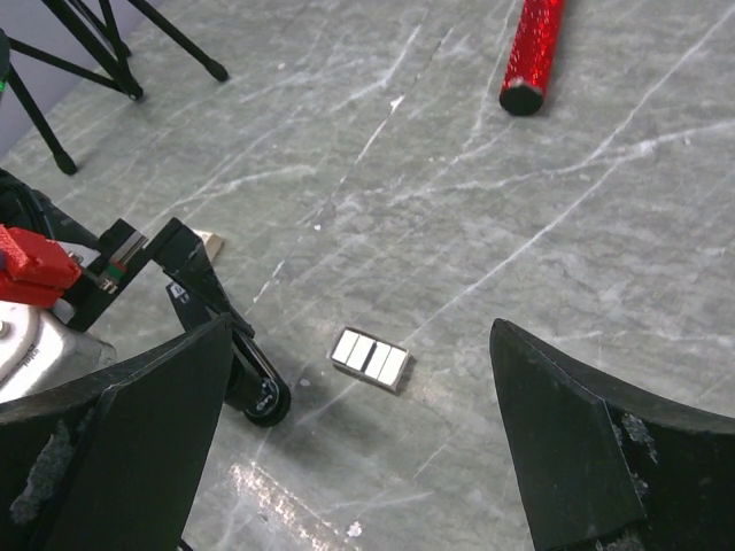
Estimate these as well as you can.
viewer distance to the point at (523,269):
0.34 m.
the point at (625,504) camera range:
0.07 m.
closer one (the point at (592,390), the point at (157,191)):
The point at (592,390).
